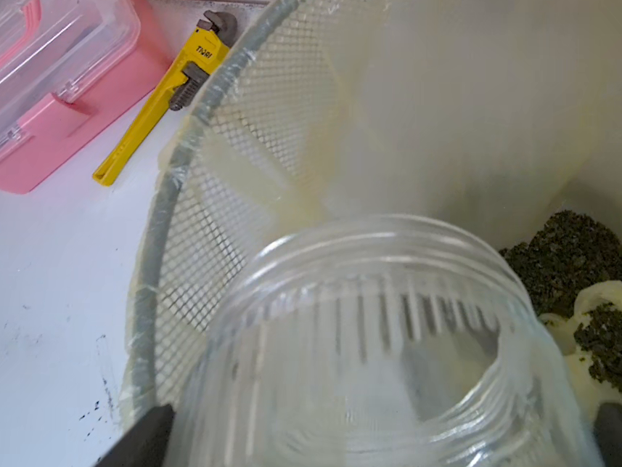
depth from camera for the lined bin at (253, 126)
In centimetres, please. 20.7 cm.
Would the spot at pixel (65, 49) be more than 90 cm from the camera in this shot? nope
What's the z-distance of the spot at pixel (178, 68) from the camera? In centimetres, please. Estimated at 59.0 cm.
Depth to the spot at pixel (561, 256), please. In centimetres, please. Approximately 36.6 cm.
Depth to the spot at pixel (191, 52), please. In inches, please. The camera is 22.9 in from the spot at pixel (191, 52).
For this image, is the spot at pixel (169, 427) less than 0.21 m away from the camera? yep
